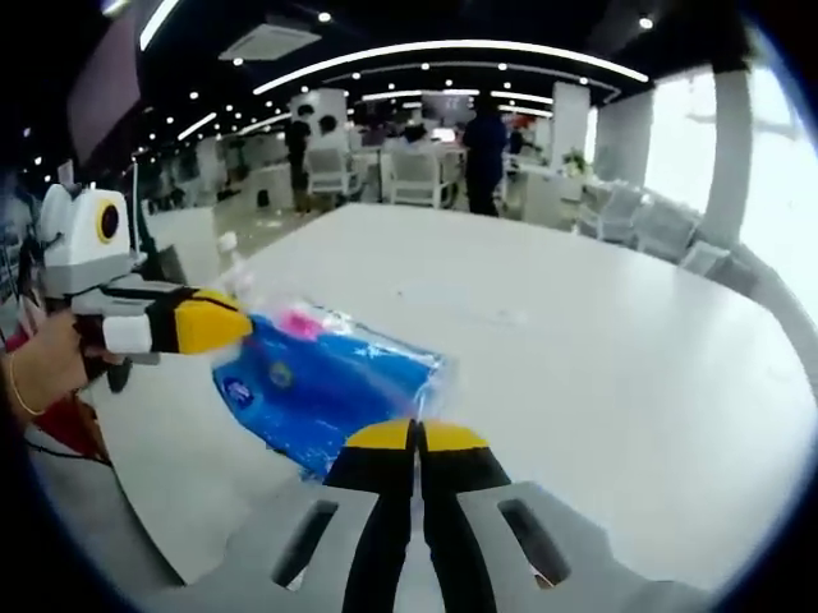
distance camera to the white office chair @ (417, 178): 90 inches.
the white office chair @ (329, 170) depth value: 99 inches.
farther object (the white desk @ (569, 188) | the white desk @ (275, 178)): The white desk @ (275, 178).
